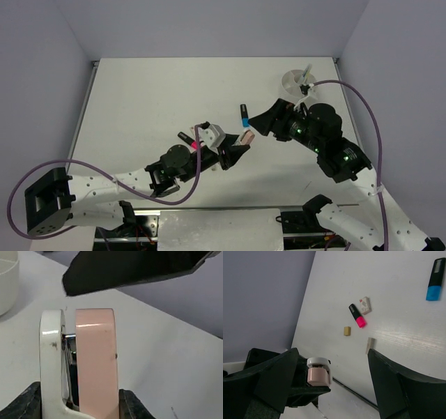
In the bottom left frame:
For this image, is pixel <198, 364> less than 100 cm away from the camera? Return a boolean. True
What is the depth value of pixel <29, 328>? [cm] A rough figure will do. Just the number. 56
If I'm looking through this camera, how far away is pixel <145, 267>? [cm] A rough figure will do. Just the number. 20
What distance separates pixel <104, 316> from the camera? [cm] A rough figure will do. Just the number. 13
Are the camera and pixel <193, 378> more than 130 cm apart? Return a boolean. False
